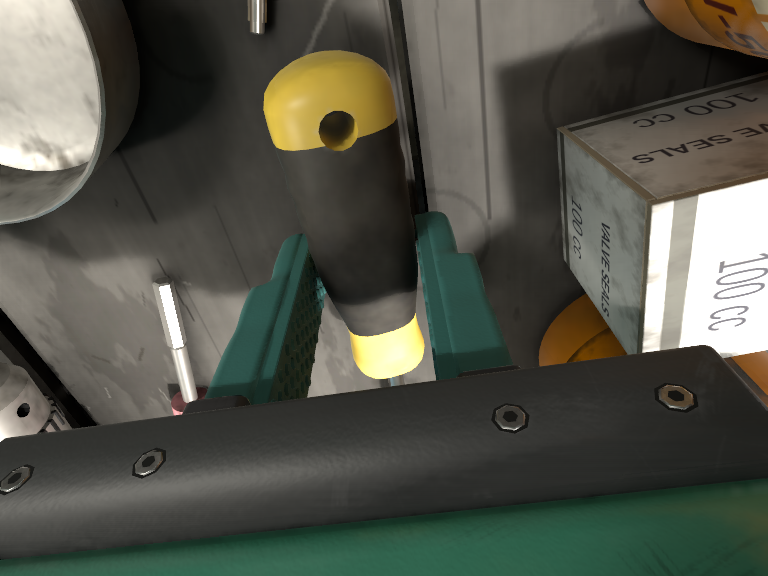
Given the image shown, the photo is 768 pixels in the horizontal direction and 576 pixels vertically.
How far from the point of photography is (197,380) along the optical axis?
0.203 meters

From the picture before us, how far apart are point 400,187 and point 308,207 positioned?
2.4cm

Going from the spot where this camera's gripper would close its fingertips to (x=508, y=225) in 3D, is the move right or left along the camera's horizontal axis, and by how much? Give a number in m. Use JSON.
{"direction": "right", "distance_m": 0.050}

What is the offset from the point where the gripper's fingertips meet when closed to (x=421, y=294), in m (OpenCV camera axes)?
(0.020, 0.016, 0.025)

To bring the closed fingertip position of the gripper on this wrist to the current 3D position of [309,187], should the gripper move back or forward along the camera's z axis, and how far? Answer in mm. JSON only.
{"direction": "back", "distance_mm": 42}

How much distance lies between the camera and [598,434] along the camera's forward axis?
5.4 centimetres

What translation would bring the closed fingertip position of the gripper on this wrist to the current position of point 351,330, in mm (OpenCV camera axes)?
(-6, 27, -5)

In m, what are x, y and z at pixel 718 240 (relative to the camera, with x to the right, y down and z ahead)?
(0.072, -0.010, 0.097)

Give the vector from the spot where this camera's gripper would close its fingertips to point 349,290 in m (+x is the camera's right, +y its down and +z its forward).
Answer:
(-0.005, 0.014, -0.022)

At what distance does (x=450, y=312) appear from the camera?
0.099 metres

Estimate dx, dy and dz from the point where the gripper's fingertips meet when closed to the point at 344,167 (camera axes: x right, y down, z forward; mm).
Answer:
(-4, -16, -45)

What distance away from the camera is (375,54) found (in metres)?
0.130

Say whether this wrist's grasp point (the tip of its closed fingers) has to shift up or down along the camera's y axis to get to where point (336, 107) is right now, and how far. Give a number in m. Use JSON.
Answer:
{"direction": "up", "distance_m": 0.027}

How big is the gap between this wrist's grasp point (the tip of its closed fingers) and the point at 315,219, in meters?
0.038

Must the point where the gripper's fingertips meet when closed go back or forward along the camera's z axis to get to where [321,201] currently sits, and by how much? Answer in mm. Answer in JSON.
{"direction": "back", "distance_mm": 40}

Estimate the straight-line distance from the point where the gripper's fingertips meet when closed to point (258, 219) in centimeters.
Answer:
4.1

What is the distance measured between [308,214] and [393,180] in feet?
0.078

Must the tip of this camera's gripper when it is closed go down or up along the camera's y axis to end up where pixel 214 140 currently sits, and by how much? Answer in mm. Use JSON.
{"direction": "up", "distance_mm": 34}

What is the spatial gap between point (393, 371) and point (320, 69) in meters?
0.097

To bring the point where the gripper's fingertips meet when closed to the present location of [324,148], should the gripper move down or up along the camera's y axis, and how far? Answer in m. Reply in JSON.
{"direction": "up", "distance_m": 0.019}
